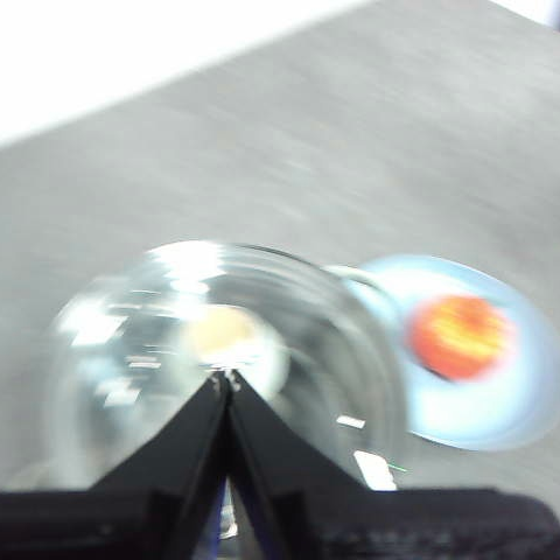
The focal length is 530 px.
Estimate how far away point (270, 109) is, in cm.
77.1
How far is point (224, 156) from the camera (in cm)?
71.0
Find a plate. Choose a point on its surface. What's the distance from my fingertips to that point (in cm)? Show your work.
Where the fingertips would meet: at (225, 387), depth ≈ 13.3 cm
Plate: at (532, 386), depth ≈ 48.6 cm
Ahead = object depth - fingertip depth = 48.6 - 13.3 = 35.3 cm
Right of the fingertips ≈ 28.0 cm
Down from the fingertips ≈ 7.0 cm
Straight-line distance = √(ahead² + right² + down²) = √(35.3² + 28.0² + 7.0²) = 45.6 cm
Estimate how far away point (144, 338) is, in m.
0.398
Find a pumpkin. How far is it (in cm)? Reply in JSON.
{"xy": [461, 333], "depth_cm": 46.1}
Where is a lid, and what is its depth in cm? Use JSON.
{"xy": [137, 351], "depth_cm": 39.6}
